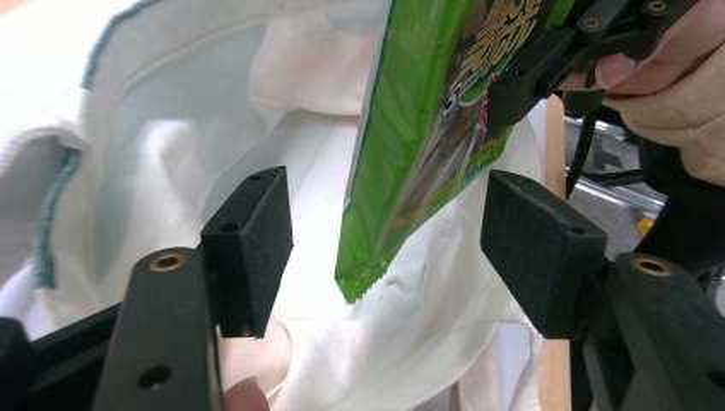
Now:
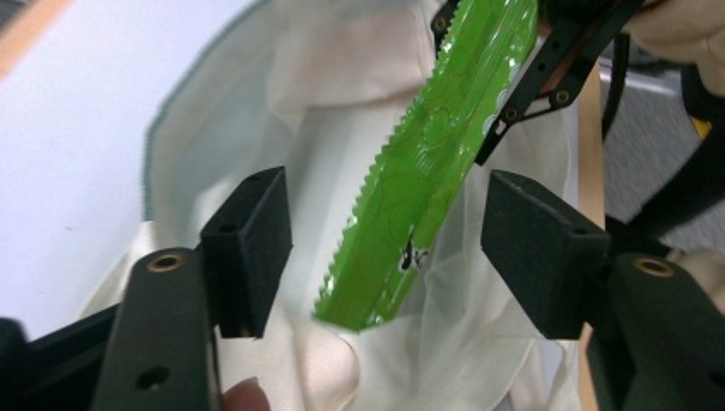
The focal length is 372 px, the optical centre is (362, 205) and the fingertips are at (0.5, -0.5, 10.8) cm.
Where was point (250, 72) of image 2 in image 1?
[236, 35]
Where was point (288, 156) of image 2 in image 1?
[256, 148]
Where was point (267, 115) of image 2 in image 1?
[244, 99]
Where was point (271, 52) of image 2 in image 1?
[261, 25]
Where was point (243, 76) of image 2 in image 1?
[229, 33]
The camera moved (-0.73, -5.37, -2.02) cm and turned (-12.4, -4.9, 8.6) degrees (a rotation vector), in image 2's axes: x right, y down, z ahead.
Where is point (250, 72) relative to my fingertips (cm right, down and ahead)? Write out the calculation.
Match in image 1: (236, 35)
Lens distortion: small
With the camera's turn undone = (236, 35) rotated by (12.4, 4.9, -8.6) degrees = (224, -45)
Shift in y = -45 − 72 = -117 px
Pixels from centre = -45 − 205 = -250 px
Depth = (focal length × move down − pixels from centre × move ahead) / shift = (372 × (-5.37) − (-250) × (-2.02)) / (-117) = (-1997.64 − 505) / (-117) = -2502.64 / (-117) = 21.4 cm
Right of the camera = (x − centre x) × depth / focal length = (250 − 362) × 21.4 / 372 = -6.4 cm
Down from the camera = (y − centre y) × depth / focal length = (72 − 205) × 21.4 / 372 = -7.7 cm
Offset = (right, down, depth) − fingertips = (-6.4, -7.7, 21.4) − (0.5, -0.5, 10.8) = (-6.9, -7.2, 10.6) cm
Between the fingers? no
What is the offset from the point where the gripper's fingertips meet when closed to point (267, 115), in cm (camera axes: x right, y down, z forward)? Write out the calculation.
Match in image 1: (244, 99)
Lens distortion: small
With the camera's turn undone = (244, 99) rotated by (12.4, 4.9, -8.6) degrees = (248, 28)
Shift in y = 28 − 115 = -87 px
Pixels from centre = 28 − 205 = -177 px
Depth = (focal length × move down − pixels from centre × move ahead) / shift = (372 × (-5.37) − (-177) × (-2.02)) / (-87) = (-1997.64 − 357.54) / (-87) = -2355.18 / (-87) = 27.1 cm
Right of the camera = (x − centre x) × depth / focal length = (267 − 362) × 27.1 / 372 = -6.9 cm
Down from the camera = (y − centre y) × depth / focal length = (115 − 205) × 27.1 / 372 = -6.6 cm
Offset = (right, down, depth) − fingertips = (-6.9, -6.6, 27.1) − (0.5, -0.5, 10.8) = (-7.4, -6.1, 16.3) cm
Between the fingers? no
